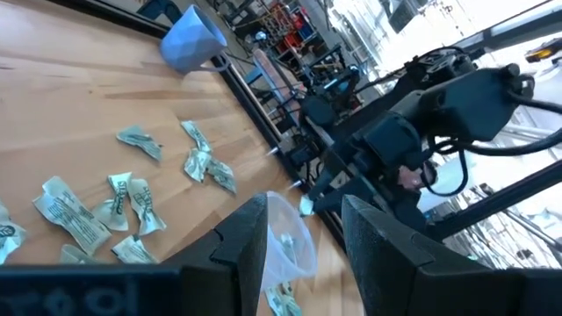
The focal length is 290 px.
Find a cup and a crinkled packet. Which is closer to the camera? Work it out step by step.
Cup: pixel (194, 42), depth ~ 49.5 cm
Crinkled packet: pixel (153, 224), depth ~ 27.8 cm
Compare the depths: 27.8 < 49.5
Answer: crinkled packet
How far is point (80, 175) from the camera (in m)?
0.243
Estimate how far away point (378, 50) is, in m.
4.230
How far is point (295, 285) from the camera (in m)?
0.439
